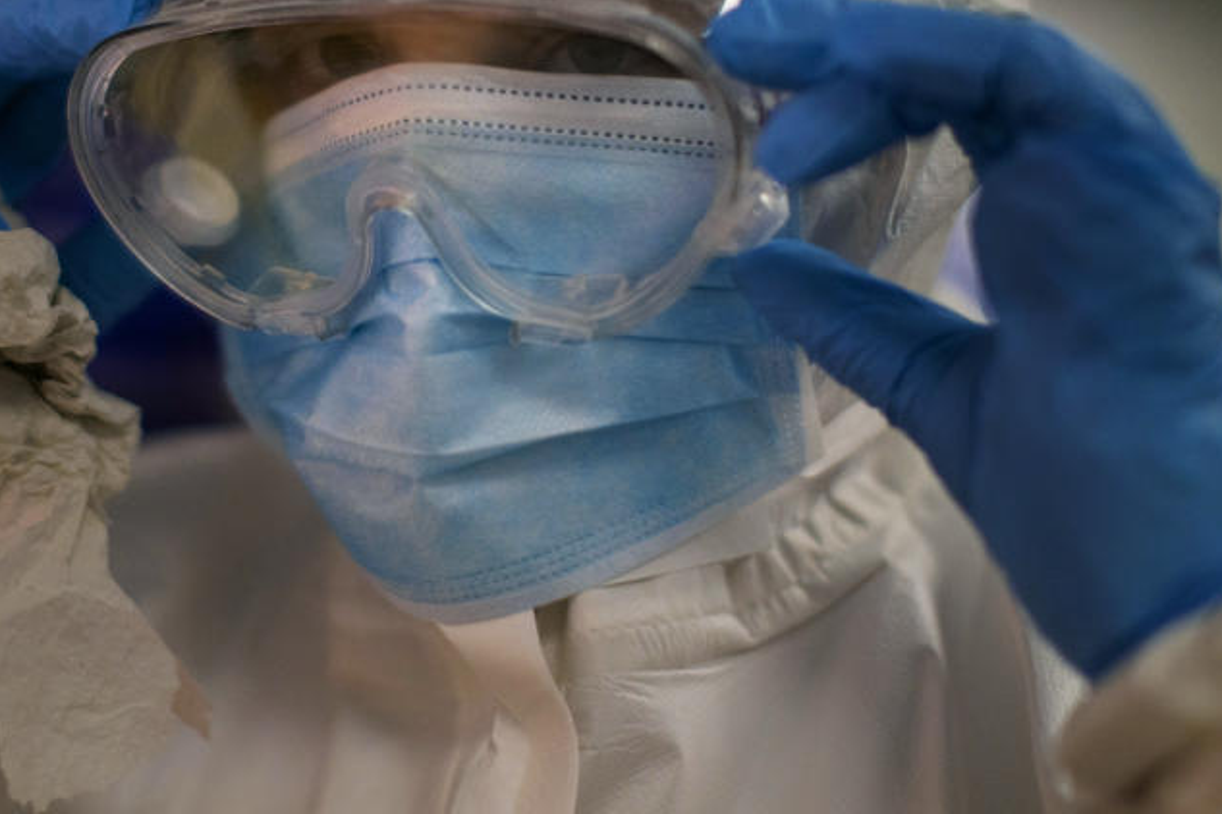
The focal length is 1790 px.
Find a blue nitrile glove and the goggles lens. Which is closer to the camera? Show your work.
Blue nitrile glove: at (1068, 296), depth ≈ 36.3 cm
Goggles lens: at (425, 149), depth ≈ 46.0 cm
Comparison: 36.3 < 46.0
Answer: blue nitrile glove
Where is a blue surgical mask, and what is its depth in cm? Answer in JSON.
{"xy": [520, 423], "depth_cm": 44.9}
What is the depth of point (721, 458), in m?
0.459
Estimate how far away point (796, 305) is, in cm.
42.0
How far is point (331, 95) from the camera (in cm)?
48.3
